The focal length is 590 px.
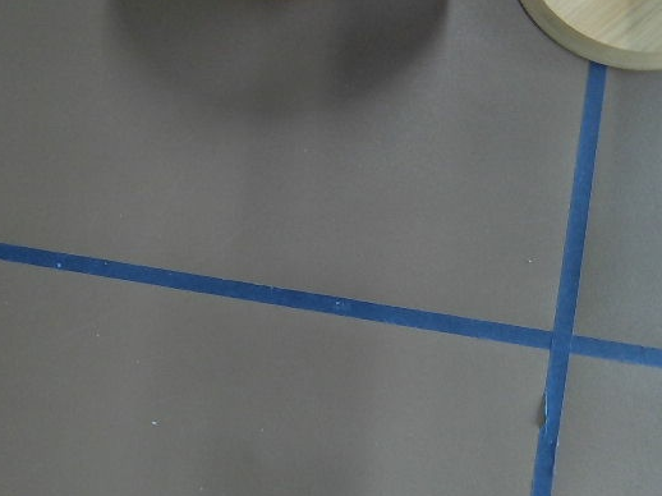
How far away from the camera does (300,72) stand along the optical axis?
1.149ft

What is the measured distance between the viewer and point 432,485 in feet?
1.054

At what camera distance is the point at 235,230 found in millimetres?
342

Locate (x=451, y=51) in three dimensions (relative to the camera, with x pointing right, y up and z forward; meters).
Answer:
(0.070, 0.114, 0.347)

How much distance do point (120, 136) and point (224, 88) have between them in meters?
0.068

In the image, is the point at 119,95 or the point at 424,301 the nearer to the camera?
the point at 424,301

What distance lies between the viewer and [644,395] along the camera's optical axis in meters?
0.322

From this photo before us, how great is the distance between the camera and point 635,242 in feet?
1.085

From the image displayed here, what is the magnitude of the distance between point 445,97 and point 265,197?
11.9cm

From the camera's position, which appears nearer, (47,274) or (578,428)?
(578,428)

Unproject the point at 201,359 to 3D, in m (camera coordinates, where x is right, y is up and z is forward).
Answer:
(-0.074, -0.064, 0.335)

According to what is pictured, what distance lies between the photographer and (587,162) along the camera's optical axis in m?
0.337

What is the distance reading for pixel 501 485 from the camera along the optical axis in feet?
1.049

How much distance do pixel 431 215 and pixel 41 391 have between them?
0.248 m

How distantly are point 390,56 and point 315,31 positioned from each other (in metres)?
0.047

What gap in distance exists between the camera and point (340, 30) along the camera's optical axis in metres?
0.352

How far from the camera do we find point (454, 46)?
348 millimetres

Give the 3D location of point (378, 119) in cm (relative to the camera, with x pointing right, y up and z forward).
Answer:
(2.8, 7.5, 34.5)

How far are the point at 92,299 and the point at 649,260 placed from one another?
0.316 m
